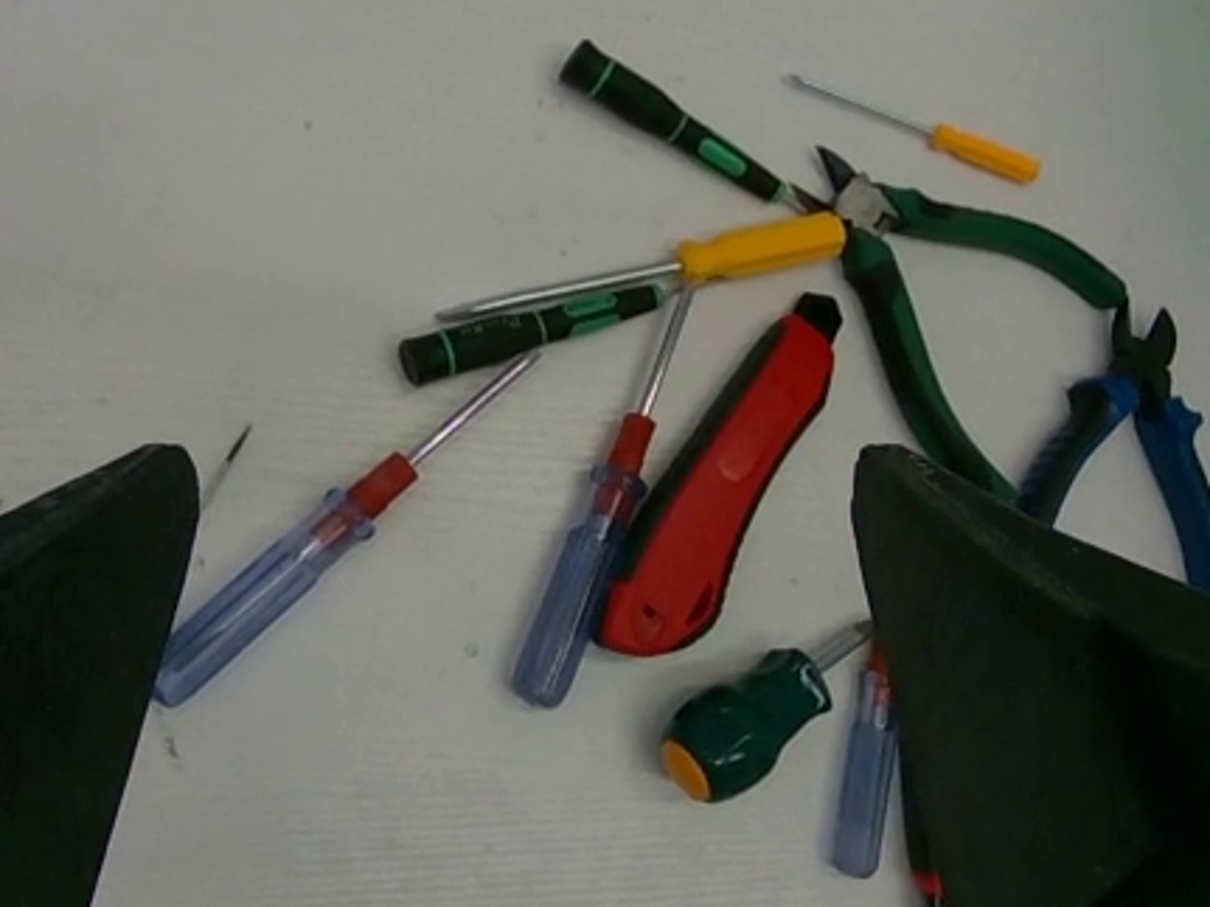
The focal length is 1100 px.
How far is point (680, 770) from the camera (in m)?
0.356
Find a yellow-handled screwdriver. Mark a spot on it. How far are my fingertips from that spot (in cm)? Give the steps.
Where the fingertips would meet: pixel (519, 467), depth ≈ 14.9 cm
Yellow-handled screwdriver: pixel (809, 240), depth ≈ 41.3 cm
Ahead = object depth − fingertip depth = 41.3 − 14.9 = 26.4 cm
Right of the fingertips ≈ 9.9 cm
Down from the fingertips ≈ -5.6 cm
Straight-line distance = √(ahead² + right² + down²) = √(26.4² + 9.9² + (-5.6)²) = 28.7 cm
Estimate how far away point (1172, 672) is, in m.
0.072
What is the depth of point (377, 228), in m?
0.381
